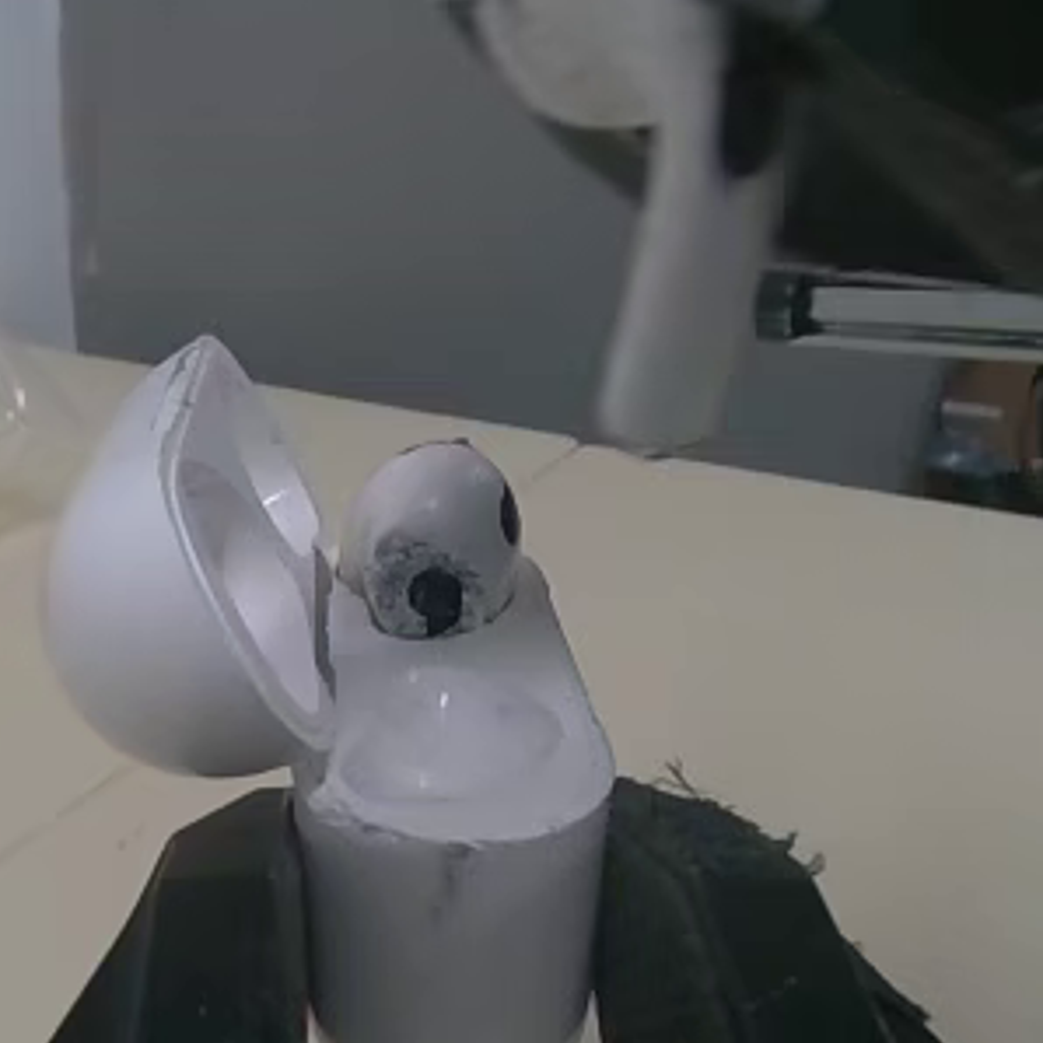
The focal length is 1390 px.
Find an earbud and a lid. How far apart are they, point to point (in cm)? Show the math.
Earbud: pixel (432, 526), depth ≈ 9.0 cm
Lid: pixel (183, 561), depth ≈ 7.9 cm
Gap in the image plane ≈ 1.5 cm
Depth gap = 9.0 - 7.9 = 1.1 cm
Straight-line distance = sqrt(gap in the image plane^2 + depth gap^2) = sqrt(1.5^2 + 1.1^2) = 1.9 cm
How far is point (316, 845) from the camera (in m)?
0.08
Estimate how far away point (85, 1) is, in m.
0.81
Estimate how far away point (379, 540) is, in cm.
9.0
